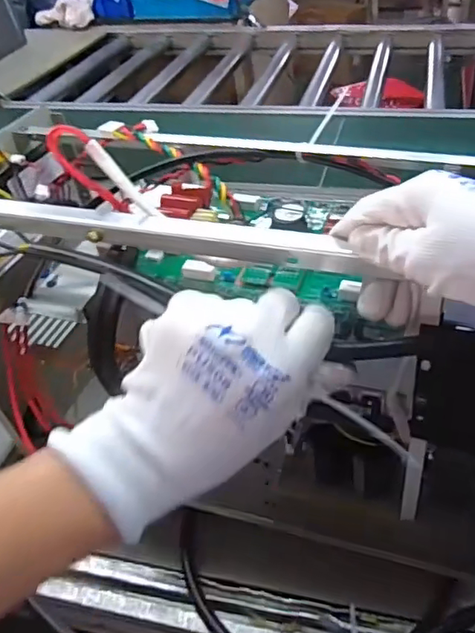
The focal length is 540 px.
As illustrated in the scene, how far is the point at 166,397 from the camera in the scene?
0.263 m

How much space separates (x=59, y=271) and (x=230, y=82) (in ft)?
5.162

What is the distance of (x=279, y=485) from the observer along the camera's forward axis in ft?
1.714

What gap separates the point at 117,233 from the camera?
0.362 m

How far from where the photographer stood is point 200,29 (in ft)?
5.906

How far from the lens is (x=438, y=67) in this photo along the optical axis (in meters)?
1.311

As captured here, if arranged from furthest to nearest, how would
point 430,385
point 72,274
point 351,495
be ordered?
point 351,495, point 72,274, point 430,385

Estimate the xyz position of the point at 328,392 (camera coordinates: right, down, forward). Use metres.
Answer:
(0.053, 0.040, 0.300)

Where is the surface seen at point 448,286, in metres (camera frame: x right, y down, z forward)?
(0.098, -0.015, 0.235)

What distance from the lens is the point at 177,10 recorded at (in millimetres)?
1814

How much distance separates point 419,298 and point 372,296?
0.089ft

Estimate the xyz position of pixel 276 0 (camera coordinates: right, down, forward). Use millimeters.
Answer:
(173, -1325, 2088)

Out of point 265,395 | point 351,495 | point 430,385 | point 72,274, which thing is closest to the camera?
point 265,395

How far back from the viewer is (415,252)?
0.798 feet

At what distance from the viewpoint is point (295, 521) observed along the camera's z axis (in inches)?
19.94

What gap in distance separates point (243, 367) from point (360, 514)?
0.302 meters

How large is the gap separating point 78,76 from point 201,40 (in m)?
0.420

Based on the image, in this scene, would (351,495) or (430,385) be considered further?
(351,495)

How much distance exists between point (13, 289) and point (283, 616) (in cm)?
34.5

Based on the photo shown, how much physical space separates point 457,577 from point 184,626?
0.738ft

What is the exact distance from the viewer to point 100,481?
260 millimetres

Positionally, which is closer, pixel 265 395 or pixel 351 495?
pixel 265 395
